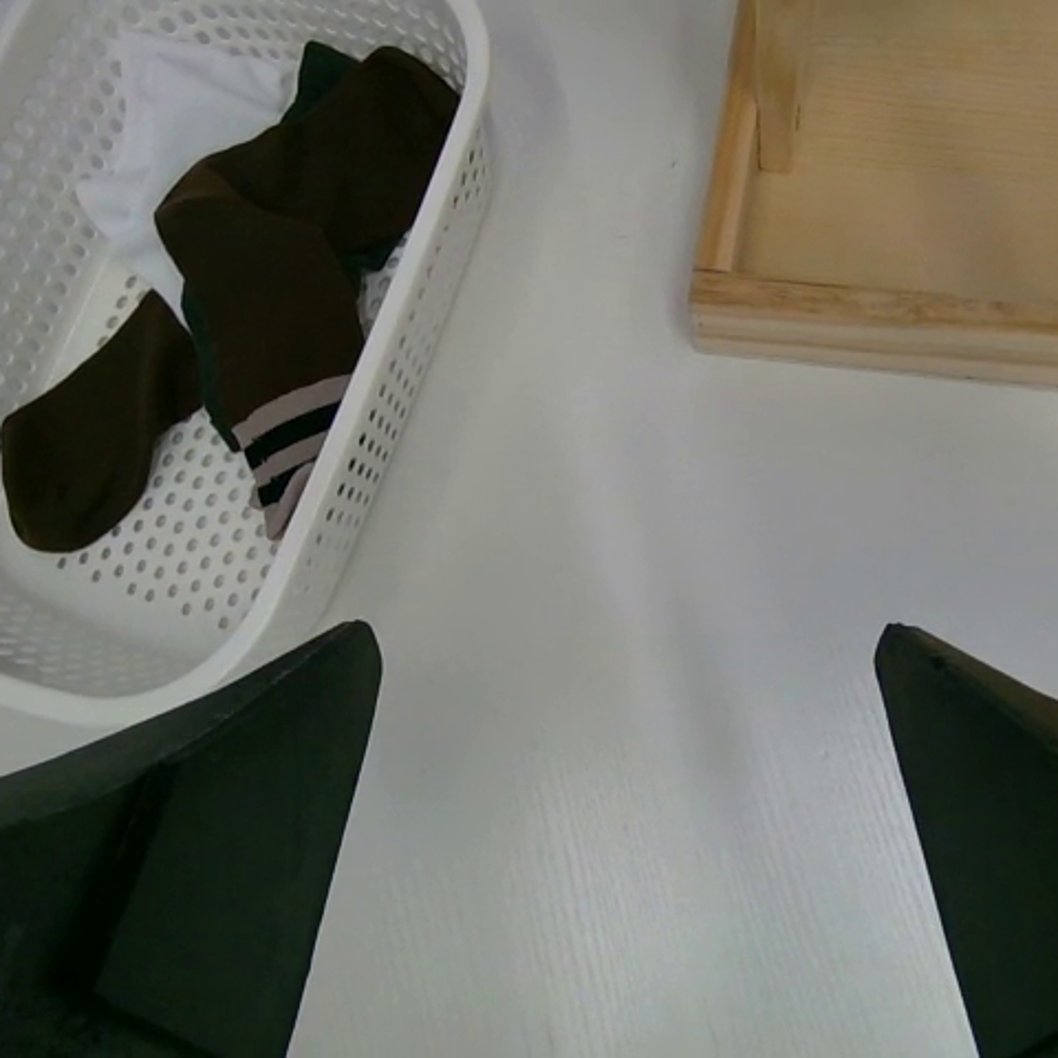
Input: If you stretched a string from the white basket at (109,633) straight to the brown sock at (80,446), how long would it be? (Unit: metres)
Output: 0.097m
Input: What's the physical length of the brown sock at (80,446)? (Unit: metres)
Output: 0.120m
